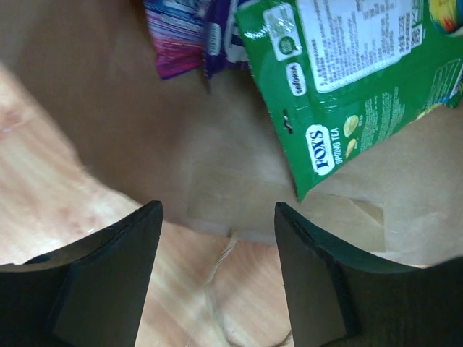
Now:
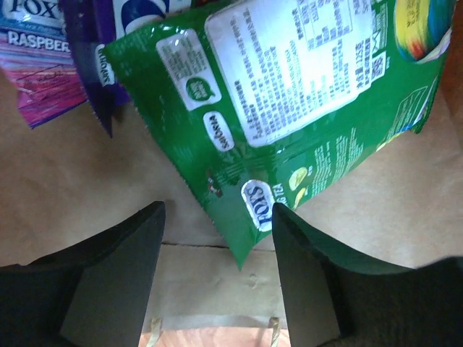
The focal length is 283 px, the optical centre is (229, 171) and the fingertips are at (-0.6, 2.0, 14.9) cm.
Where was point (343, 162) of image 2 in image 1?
[388, 118]
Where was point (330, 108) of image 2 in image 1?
[378, 66]
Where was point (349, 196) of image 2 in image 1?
[393, 157]
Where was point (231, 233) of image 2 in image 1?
[296, 169]
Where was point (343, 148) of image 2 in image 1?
[388, 104]
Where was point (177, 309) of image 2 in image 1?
[250, 225]
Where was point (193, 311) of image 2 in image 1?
[261, 230]
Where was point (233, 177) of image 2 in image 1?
[301, 118]
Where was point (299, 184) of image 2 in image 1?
[351, 133]
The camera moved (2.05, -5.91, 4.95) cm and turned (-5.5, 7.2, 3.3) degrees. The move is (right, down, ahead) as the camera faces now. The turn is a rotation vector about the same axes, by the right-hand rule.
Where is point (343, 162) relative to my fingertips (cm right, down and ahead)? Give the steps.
Same point in image 1: (388, 118)
Lens distortion: small
With the camera's turn undone = (388, 118) rotated by (5.5, -7.2, -3.3) degrees = (343, 85)
Parallax in y = 85 − 162 = -77 px
Pixels from centre = 85 − 171 = -86 px
Depth = (focal length × move down − pixels from centre × move ahead) / parallax = (283 × (-5.91) − (-86) × 4.95) / (-77) = (-1672.53 − (-425.7)) / (-77) = -1246.83 / (-77) = 16.2 cm
Right of the camera = (x − centre x) × depth / focal length = (343 − 229) × 16.2 / 283 = 6.5 cm
Down from the camera = (y − centre y) × depth / focal length = (162 − 171) × 16.2 / 283 = -0.5 cm
From the fingertips = (right, down, depth) − fingertips = (6.5, -0.5, 16.2) − (-0.6, 2.0, 14.9) = (7.1, -2.5, 1.3) cm
Between the fingers? no
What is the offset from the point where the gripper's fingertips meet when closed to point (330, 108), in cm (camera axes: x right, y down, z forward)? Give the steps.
Same point in image 1: (378, 66)
Lens distortion: small
With the camera's turn undone = (378, 66) rotated by (5.5, -7.2, -3.3) degrees = (333, 33)
Parallax in y = 33 − 108 = -75 px
Pixels from centre = 33 − 171 = -138 px
Depth = (focal length × move down − pixels from centre × move ahead) / parallax = (283 × (-5.91) − (-138) × 4.95) / (-75) = (-1672.53 − (-683.1)) / (-75) = -989.43 / (-75) = 13.2 cm
Right of the camera = (x − centre x) × depth / focal length = (330 − 229) × 13.2 / 283 = 4.7 cm
Down from the camera = (y − centre y) × depth / focal length = (108 − 171) × 13.2 / 283 = -2.9 cm
From the fingertips = (right, down, depth) − fingertips = (4.7, -2.9, 13.2) − (-0.6, 2.0, 14.9) = (5.3, -4.9, -1.7) cm
Between the fingers? no
